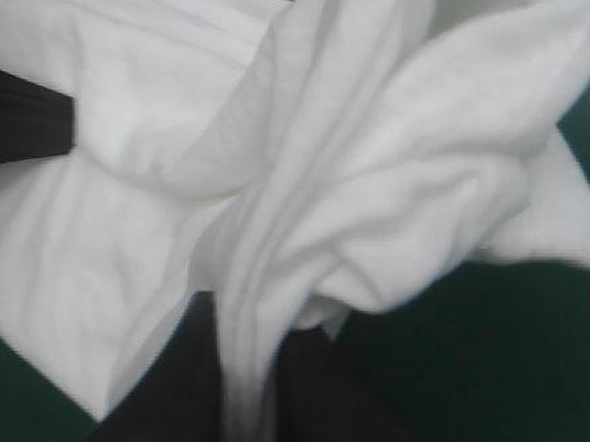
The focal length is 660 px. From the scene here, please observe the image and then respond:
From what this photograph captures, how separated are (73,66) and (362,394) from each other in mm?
162

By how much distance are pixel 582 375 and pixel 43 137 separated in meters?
0.17

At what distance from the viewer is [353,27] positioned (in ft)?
0.36

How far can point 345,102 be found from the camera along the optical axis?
0.11 metres

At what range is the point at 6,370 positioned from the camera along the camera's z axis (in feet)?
0.89

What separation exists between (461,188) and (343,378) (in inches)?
1.40

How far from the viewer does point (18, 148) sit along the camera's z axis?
197 millimetres

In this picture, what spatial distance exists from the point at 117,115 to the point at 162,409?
140mm

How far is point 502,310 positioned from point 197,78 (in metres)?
0.11

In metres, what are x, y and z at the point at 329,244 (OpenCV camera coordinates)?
(0.005, 0.004, 0.107)

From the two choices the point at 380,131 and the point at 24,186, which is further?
the point at 24,186

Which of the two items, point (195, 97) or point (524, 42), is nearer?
point (524, 42)

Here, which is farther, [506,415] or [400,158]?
[506,415]

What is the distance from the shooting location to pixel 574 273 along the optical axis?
18.1 centimetres

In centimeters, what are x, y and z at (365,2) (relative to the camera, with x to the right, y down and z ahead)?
(1.2, -3.7, 11.0)

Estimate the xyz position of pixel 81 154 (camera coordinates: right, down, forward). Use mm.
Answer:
(-70, -21, 211)

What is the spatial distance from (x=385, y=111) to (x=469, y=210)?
20 mm

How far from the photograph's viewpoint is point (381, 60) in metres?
0.11

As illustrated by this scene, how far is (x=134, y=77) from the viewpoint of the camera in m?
0.20

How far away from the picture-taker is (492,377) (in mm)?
188

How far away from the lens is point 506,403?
0.611ft
